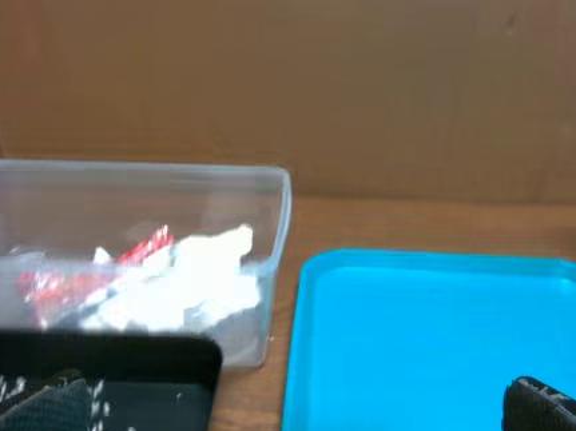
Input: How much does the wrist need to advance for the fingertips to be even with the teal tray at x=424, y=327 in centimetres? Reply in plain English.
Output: The axial distance from the jaws to the teal tray is 23.2 centimeters.
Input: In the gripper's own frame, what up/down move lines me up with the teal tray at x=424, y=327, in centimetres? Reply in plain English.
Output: For the arm to point straight at the teal tray at x=424, y=327, its up/down shift in the gripper frame is 15.9 centimeters down.
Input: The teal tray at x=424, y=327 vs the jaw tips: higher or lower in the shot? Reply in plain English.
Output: The teal tray at x=424, y=327 is higher in the shot.
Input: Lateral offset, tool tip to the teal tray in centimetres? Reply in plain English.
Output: The left/right gap between the gripper fingers and the teal tray measures 10.7 centimeters to the right.
